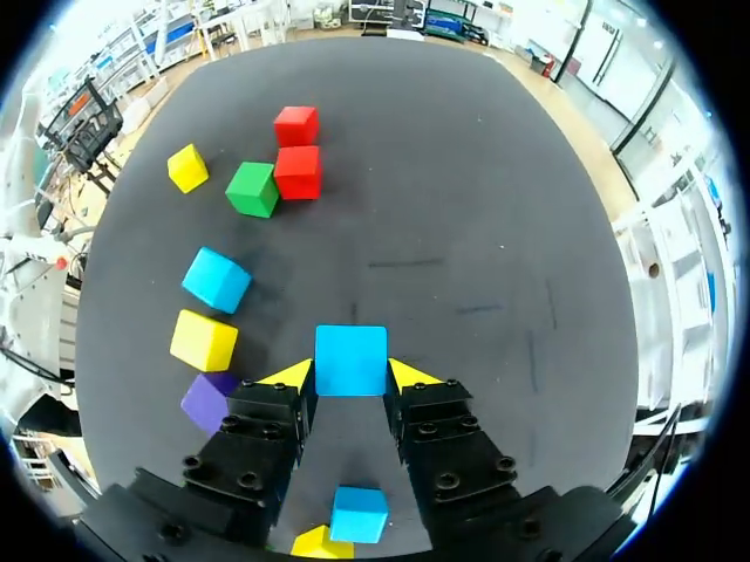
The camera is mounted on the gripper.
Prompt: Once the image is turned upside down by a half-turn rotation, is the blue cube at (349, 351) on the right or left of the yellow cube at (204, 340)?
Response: left

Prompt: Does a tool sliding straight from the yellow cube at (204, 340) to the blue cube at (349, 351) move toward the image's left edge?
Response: no

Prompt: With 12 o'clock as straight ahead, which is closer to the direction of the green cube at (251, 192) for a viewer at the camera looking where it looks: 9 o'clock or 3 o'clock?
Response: 9 o'clock

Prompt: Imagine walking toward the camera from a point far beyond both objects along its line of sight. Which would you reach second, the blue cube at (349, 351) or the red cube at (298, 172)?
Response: the blue cube

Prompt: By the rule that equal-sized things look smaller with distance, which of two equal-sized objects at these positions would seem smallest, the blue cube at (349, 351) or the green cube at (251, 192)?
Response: the green cube

